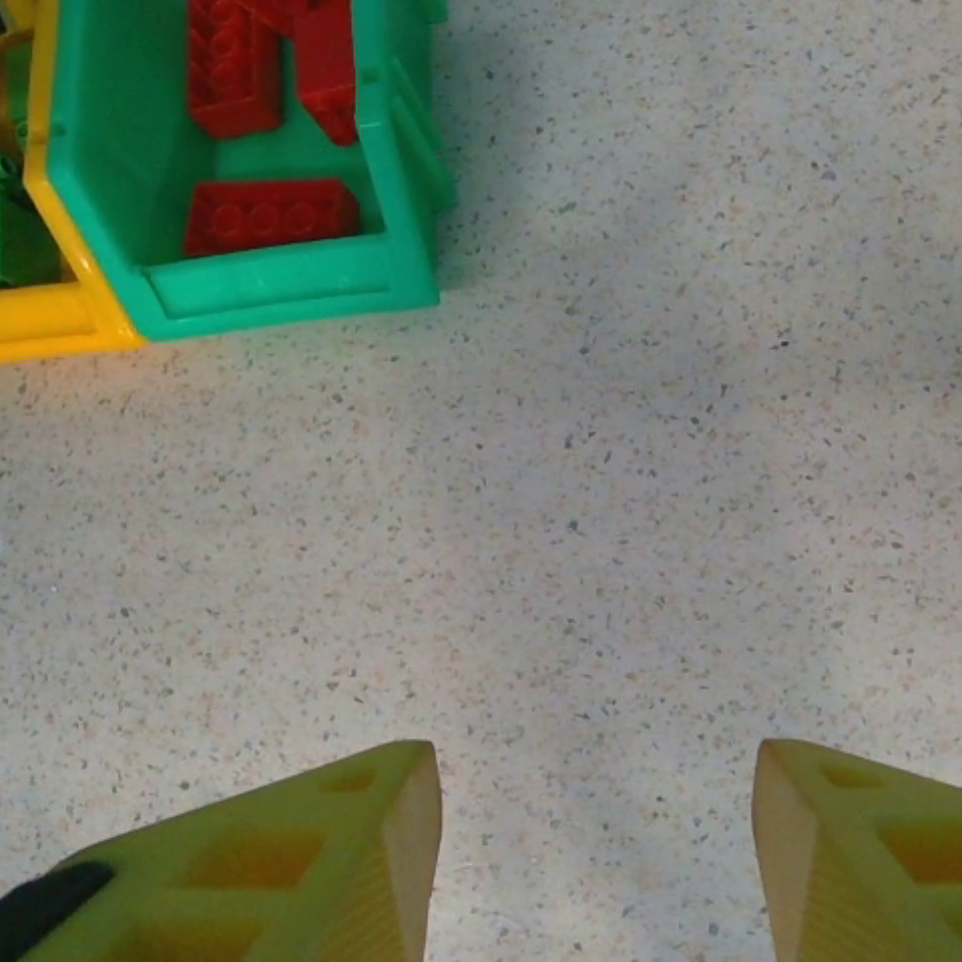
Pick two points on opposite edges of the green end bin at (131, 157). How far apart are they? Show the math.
Actual size ≈ 13.3 cm
Opposite edges: (49, 168), (444, 168)
Apparent size = 444 - 49 = 395 px
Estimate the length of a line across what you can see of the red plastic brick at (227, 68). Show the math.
Actual size ≈ 3.6 cm
Opposite edges: (189, 68), (280, 68)
Apparent size = 280 - 189 = 91 px
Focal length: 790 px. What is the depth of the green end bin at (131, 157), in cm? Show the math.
Distance from the camera = focal length · actual size / apparent size = 790 · 13.3 / 395 = 26.6 cm
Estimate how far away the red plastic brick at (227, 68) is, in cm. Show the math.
Distance from the camera = focal length · actual size / apparent size = 790 · 3.6 / 91 = 31.3 cm
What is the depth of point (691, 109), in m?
0.314
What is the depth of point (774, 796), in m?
0.083
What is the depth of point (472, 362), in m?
0.311
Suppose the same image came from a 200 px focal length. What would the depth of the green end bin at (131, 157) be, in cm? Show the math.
Distance from the camera = focal length · actual size / apparent size = 200 · 13.3 / 395 = 6.7 cm
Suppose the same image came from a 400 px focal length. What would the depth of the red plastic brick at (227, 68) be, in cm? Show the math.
Distance from the camera = focal length · actual size / apparent size = 400 · 3.6 / 91 = 15.8 cm
